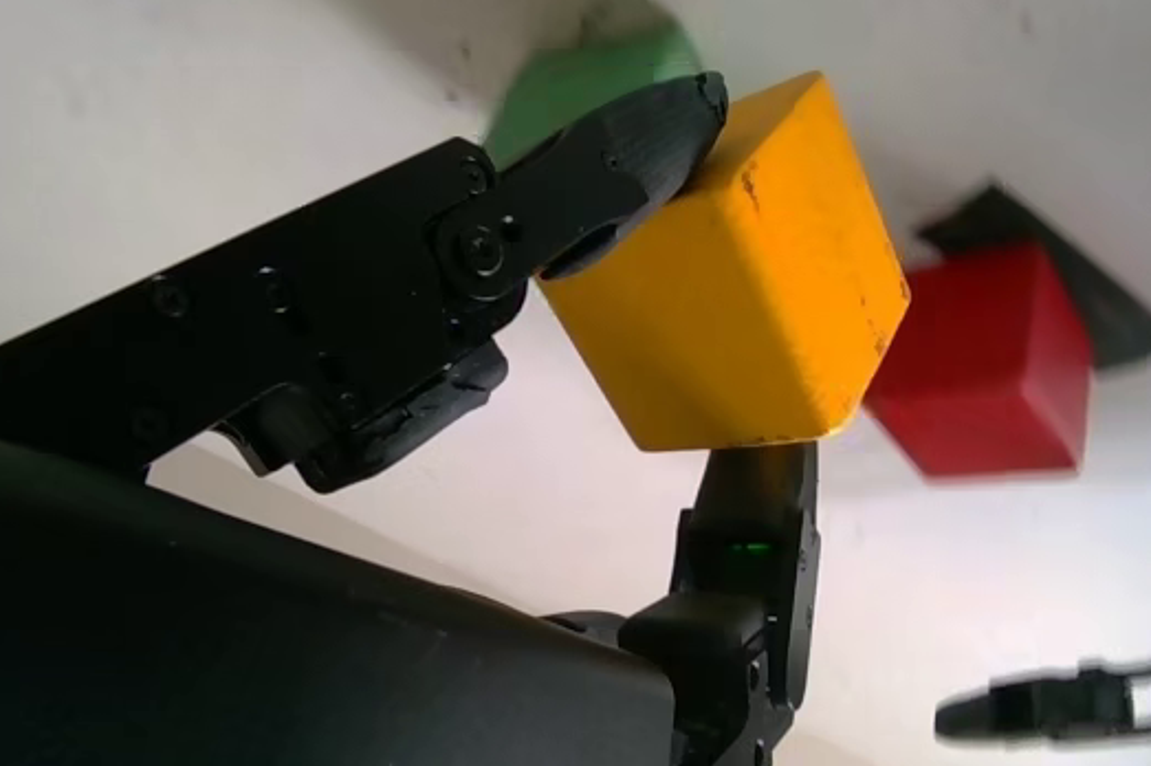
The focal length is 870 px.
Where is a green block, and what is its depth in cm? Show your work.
Pixel: (590, 82)
Opposite edges: (487, 126), (684, 31)
Apparent size = √((684 − 487)² + (126 − 31)²) = 219 px
Real size ≈ 5.4 cm
Depth = focal length × real size / apparent size = 870 × 5.4 / 219 = 21.5 cm
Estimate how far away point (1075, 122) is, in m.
0.197
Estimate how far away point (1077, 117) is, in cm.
19.7
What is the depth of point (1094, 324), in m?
0.253
